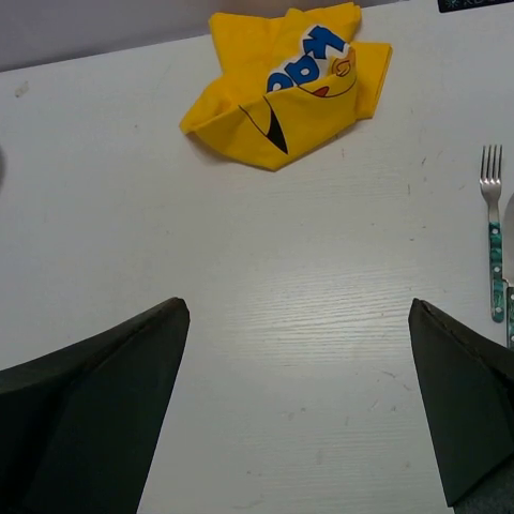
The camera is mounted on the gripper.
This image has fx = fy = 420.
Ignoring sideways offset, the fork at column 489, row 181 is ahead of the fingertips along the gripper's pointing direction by 0.322m.
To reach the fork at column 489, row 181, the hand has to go right.
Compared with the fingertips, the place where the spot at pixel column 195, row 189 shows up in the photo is higher.
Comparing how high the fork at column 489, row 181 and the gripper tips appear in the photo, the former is higher.
